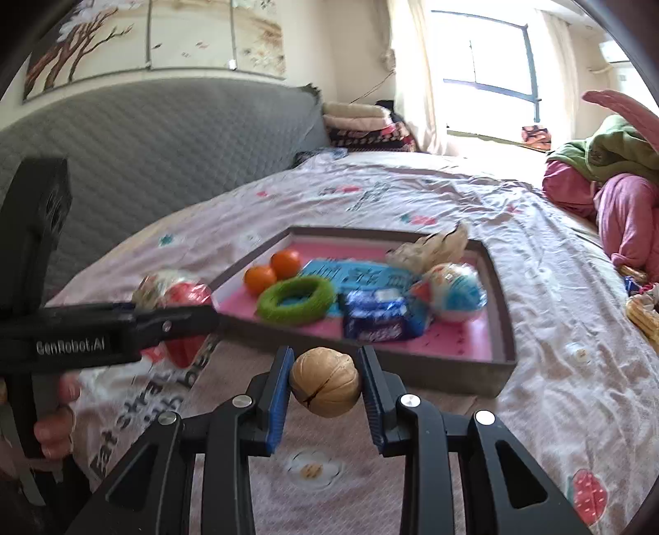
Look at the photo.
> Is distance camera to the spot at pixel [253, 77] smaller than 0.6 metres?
no
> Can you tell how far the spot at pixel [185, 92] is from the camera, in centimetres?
approximately 63.4 centimetres
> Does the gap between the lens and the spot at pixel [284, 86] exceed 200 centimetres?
no
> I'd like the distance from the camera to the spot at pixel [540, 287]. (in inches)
approximately 9.3 inches
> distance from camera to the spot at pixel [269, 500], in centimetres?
approximately 11.0 centimetres
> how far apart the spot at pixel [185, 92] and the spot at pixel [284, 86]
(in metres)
approximately 0.912 metres
